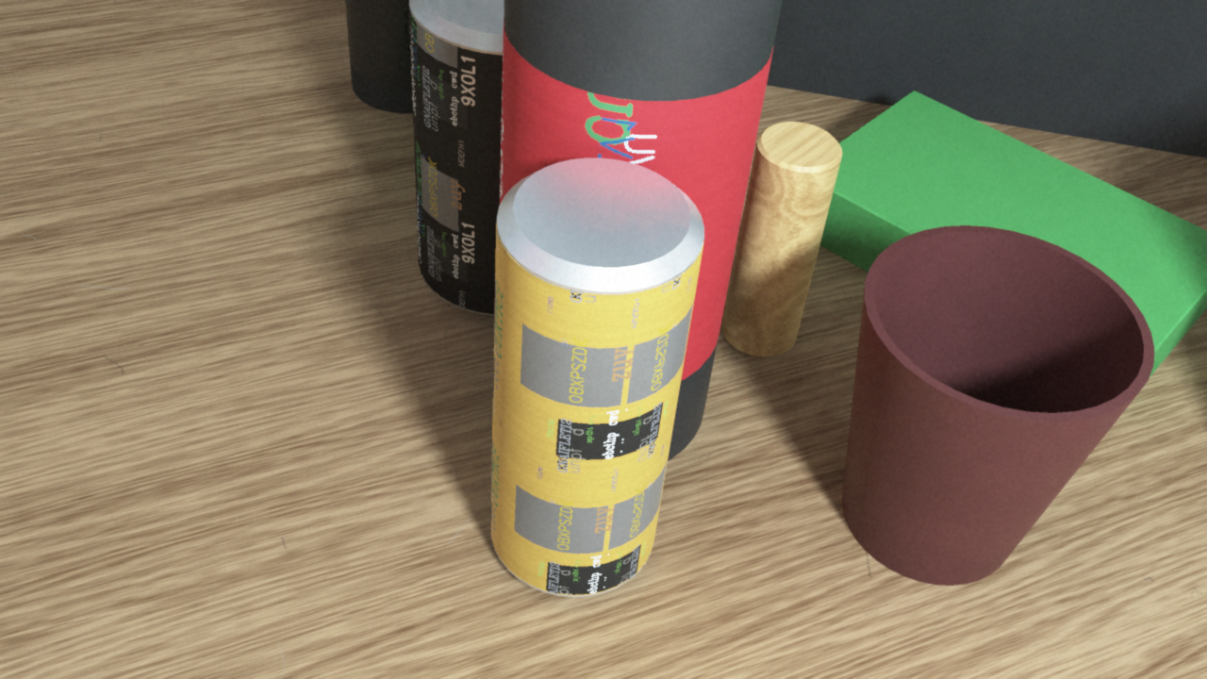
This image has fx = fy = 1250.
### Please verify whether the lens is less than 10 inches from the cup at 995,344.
no

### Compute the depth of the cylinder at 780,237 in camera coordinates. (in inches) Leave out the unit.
17.1

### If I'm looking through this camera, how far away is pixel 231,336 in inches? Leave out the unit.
18.2

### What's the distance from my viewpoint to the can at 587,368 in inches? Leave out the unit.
12.4

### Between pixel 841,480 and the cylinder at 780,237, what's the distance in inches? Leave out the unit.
3.4

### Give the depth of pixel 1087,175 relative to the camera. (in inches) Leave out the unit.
20.8

